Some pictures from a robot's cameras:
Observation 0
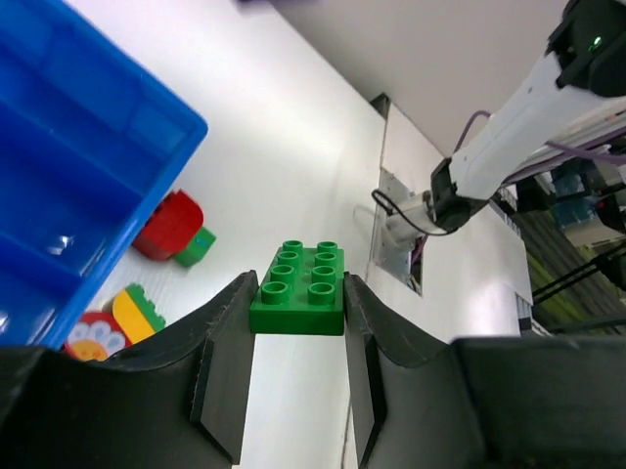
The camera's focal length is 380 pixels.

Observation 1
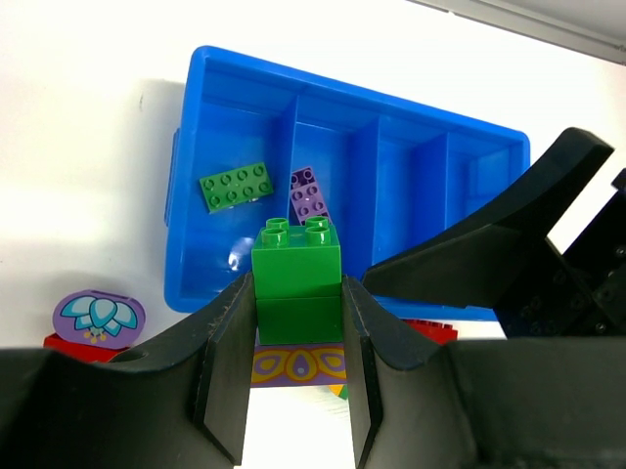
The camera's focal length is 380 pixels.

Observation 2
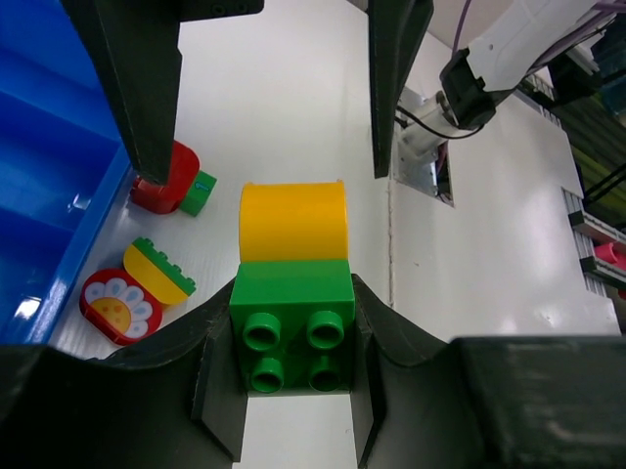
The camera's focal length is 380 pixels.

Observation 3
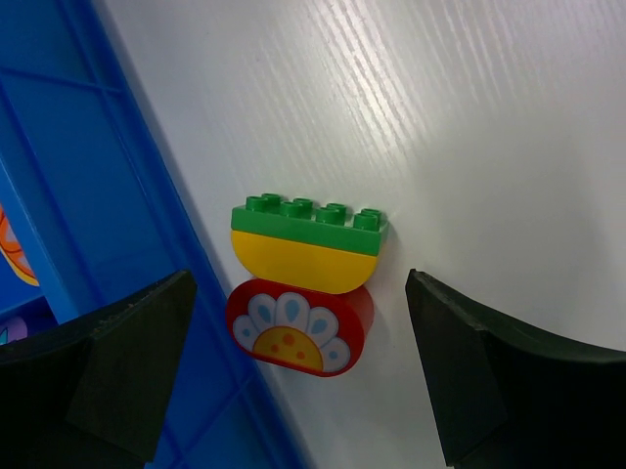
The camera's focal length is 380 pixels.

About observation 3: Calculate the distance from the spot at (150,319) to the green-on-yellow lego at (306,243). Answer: 6.6 centimeters
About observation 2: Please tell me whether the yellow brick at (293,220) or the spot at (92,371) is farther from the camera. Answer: the yellow brick at (293,220)
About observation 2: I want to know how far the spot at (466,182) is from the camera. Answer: 65.8 centimeters
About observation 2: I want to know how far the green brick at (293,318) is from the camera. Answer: 10.4 centimeters
